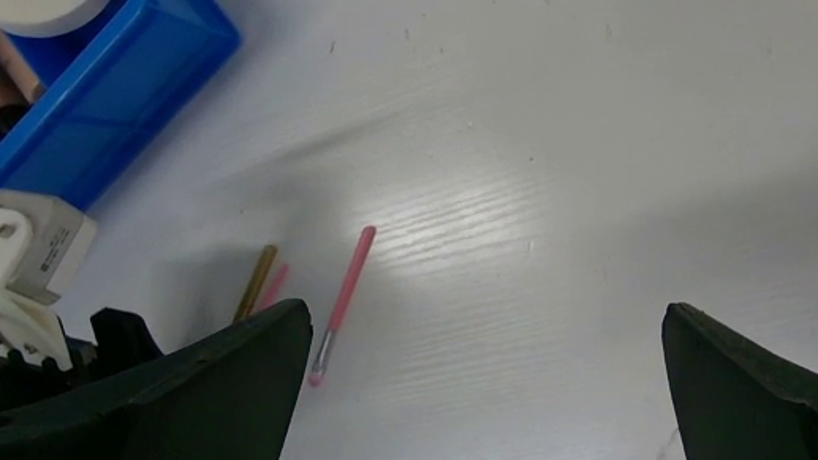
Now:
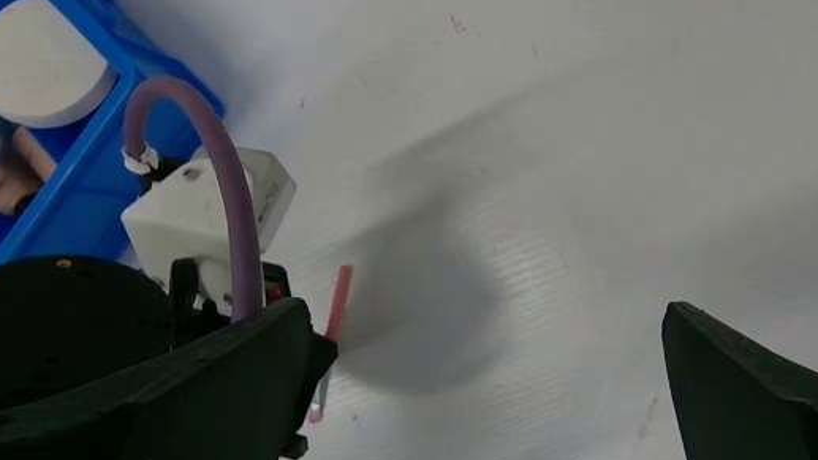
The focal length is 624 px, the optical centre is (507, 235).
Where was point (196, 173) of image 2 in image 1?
moved
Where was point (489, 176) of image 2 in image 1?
[533, 165]
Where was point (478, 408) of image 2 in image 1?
[488, 407]
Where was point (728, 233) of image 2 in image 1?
[784, 269]
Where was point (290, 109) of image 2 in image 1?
[315, 52]
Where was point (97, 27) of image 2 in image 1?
out of view
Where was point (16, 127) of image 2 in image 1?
out of view
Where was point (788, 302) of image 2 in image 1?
out of view
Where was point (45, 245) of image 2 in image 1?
[24, 174]
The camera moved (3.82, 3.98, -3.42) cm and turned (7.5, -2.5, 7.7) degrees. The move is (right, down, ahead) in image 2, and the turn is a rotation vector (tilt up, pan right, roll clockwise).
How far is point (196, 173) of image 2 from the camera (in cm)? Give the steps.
In image 1: it moved, so can't triangulate
Depth ≈ 25.7 cm
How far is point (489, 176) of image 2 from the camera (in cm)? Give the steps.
In image 1: (533, 165)
Lens distortion: small
Without the rotation = (533, 165) rotated by (-7.5, 2.5, -7.7) degrees = (556, 242)
Shift in x = 556 - 489 = 67 px
Pixels from centre = 556 - 507 = 49 px
Depth = (focal length × move right - pixels from centre × move ahead) / shift = (624 × 3.82 - 49 × (-3.42)) / 67 = (2383.68 - (-167.58)) / 67 = 2551.26 / 67 = 38.1 cm
